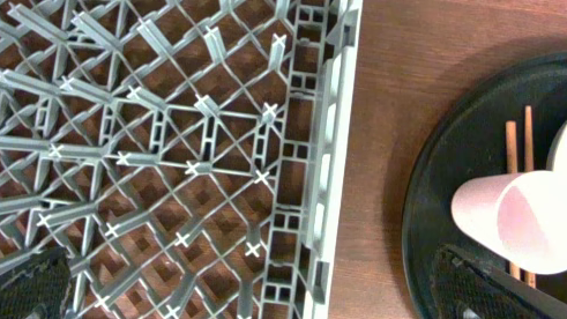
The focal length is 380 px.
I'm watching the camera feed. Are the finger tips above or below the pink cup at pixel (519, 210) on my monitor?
In the camera image, the finger tips are below the pink cup at pixel (519, 210).
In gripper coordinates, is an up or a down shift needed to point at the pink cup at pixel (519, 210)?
Move down.
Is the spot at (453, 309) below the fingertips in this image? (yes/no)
Yes.
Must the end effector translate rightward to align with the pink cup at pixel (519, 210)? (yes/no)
Yes
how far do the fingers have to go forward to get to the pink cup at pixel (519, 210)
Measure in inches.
6.5 in ahead.
